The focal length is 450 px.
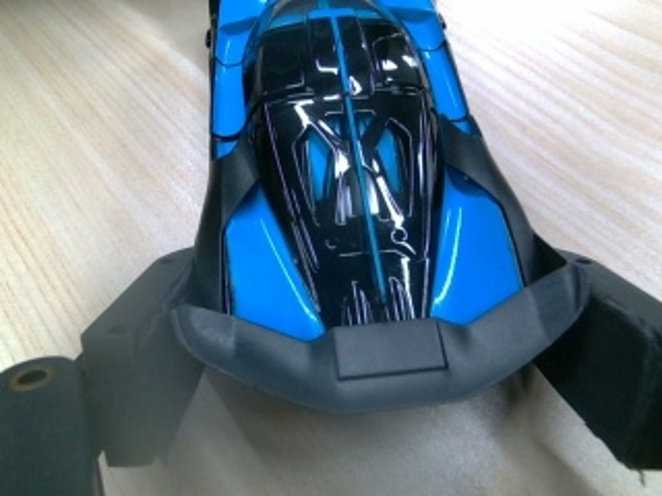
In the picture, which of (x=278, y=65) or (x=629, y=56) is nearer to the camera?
(x=278, y=65)

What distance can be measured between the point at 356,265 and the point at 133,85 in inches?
4.58

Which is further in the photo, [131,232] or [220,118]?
[131,232]

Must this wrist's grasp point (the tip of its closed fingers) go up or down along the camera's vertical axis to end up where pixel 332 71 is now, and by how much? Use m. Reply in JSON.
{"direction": "up", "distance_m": 0.039}

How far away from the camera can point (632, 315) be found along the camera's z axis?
0.065 m

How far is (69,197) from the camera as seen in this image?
4.92 inches

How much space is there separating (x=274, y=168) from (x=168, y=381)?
0.129 feet

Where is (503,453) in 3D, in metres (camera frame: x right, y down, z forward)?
(0.036, 0.043, 0.093)

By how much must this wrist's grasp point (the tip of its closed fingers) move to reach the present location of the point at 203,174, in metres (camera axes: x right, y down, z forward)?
(-0.044, -0.027, 0.016)

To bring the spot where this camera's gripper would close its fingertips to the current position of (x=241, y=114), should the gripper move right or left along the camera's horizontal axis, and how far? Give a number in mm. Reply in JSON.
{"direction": "left", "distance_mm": 27}

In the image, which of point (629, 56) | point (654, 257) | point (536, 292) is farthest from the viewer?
point (629, 56)

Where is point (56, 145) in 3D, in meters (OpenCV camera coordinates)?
(-0.083, -0.031, 0.135)

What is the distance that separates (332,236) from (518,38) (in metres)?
0.128

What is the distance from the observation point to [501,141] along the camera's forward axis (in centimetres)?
13.4

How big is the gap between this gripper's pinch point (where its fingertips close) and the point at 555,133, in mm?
76

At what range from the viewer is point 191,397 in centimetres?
9.1

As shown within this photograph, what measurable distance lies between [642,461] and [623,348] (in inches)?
0.68

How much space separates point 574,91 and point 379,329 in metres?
0.123

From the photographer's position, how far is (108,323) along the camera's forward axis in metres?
0.065

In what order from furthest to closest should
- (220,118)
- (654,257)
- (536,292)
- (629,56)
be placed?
(629,56)
(654,257)
(220,118)
(536,292)

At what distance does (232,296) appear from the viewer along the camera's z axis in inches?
2.75

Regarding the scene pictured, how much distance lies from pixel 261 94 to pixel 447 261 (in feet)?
0.152

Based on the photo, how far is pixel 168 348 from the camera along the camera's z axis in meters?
0.071

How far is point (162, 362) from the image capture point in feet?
0.228

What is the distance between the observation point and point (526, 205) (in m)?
0.123

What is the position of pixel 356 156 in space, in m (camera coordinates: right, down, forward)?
(0.004, -0.016, 0.077)

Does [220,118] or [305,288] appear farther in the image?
[220,118]
